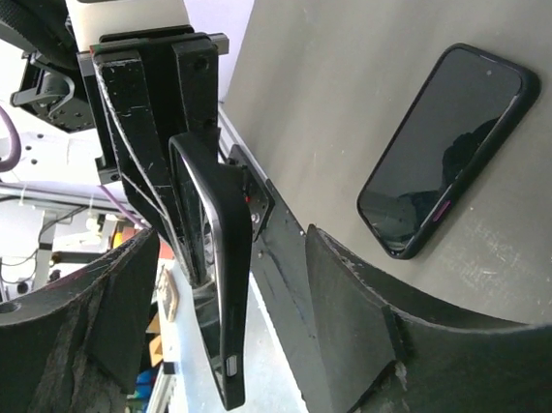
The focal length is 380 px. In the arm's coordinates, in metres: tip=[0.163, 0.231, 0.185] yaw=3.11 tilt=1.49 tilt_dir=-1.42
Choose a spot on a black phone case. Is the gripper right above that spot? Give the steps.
Black phone case: pixel (529, 91)
Spot straight below the gripper: (516, 279)
Error right in the image ≈ 0.049 m
Error up in the image ≈ 0.095 m
Image right, in the arm's axes = (cos(yaw), sin(yaw)) = (cos(3.11), sin(3.11)) = (-1.000, 0.032)
Image up, in the arm's axes = (-sin(yaw), cos(yaw)) = (-0.032, -1.000)
Move = error right × image right + error up × image up = 0.049 × (-1.000, 0.032) + 0.095 × (-0.032, -1.000) = (-0.052, -0.093) m
New position = tip + move = (0.163, 0.231) + (-0.052, -0.093) = (0.111, 0.138) m
Distance to move = √((-0.052)² + (-0.093)²) = 0.107 m
Lined up (within 0.02 m)? 0.107 ≥ 0.02, so no
